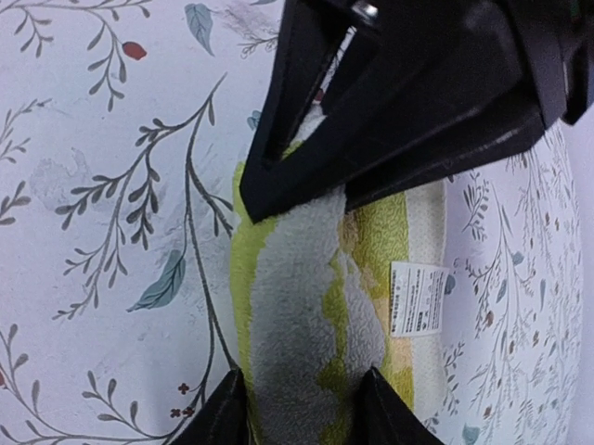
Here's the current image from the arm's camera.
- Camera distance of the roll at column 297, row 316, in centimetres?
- 7.5 centimetres
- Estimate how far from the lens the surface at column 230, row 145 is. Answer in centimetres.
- 11.7 centimetres
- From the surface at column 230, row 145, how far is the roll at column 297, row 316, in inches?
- 2.8 inches
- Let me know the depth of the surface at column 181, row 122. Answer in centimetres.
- 10.9 centimetres
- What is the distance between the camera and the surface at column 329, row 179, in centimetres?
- 7.1 centimetres
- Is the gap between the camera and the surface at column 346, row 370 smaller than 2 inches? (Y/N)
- N
